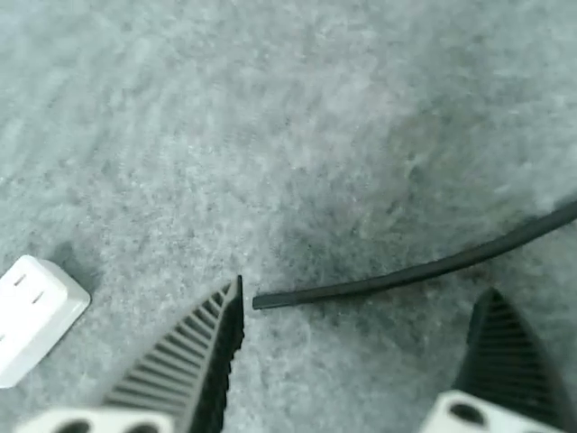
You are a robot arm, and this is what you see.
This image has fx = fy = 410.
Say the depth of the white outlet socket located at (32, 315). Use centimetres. The white outlet socket located at (32, 315) sits 16.7 centimetres from the camera.
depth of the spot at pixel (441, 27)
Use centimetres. The z-distance from the camera to the spot at pixel (441, 27) is 16.0 centimetres.
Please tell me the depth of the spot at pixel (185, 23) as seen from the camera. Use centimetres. The camera sees the spot at pixel (185, 23) at a depth of 19.7 centimetres.
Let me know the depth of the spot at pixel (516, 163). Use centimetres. The camera sees the spot at pixel (516, 163) at a depth of 14.3 centimetres.
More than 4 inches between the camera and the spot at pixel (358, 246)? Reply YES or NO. YES
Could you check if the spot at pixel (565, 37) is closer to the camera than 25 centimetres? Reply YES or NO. YES
